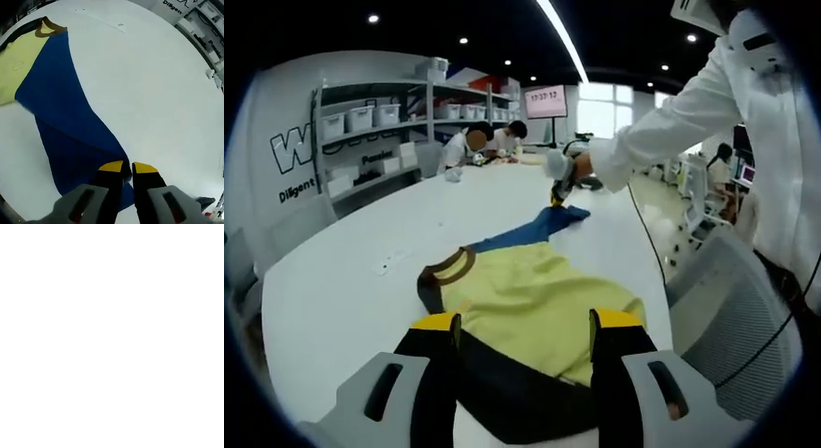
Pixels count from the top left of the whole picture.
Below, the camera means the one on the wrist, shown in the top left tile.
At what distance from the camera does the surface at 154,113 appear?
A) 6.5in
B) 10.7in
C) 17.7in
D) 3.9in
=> A
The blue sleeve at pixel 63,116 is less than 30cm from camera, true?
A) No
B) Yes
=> B
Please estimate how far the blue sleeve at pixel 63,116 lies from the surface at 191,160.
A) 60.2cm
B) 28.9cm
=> B
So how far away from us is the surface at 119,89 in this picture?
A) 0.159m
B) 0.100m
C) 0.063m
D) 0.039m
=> A
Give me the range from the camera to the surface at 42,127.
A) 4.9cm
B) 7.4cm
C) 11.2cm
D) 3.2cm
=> C
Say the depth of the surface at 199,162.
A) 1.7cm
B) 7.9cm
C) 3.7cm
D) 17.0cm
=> D
